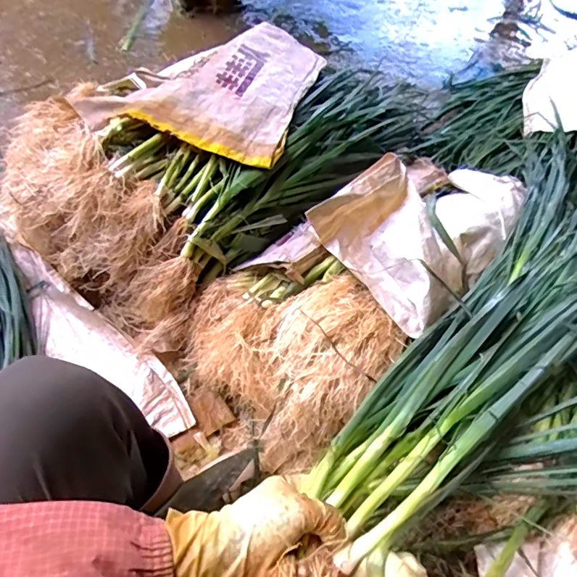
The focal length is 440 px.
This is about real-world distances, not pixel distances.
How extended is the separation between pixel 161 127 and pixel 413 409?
0.593 metres

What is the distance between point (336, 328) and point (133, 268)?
35.4 centimetres

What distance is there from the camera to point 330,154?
0.836 m

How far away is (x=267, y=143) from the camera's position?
2.557 ft

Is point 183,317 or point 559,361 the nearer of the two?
point 559,361

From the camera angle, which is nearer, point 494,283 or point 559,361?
point 559,361

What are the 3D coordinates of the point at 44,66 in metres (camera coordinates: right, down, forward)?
(-0.761, -0.693, 1.379)

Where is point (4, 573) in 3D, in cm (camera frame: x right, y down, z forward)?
(-16.6, 16.7, 25.9)

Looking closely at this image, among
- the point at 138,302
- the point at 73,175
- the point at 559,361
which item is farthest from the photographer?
the point at 138,302

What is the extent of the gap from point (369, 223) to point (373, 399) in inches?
9.95

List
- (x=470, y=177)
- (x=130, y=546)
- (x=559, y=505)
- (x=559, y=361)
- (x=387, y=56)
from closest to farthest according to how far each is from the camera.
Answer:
(x=130, y=546), (x=559, y=505), (x=559, y=361), (x=470, y=177), (x=387, y=56)

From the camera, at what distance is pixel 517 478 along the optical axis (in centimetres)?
46.1

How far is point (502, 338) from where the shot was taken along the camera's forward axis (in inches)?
21.95

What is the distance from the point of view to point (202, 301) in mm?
724

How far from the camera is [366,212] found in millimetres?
594

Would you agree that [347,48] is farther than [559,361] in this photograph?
Yes

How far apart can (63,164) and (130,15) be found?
1045mm

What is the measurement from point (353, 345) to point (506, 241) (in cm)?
36.1

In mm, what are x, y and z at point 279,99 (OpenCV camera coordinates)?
(-18, -368, 861)

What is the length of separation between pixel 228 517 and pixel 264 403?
333 millimetres

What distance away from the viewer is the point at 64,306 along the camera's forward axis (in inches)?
31.03

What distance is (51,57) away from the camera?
137.9 centimetres

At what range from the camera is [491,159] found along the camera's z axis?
1.060m
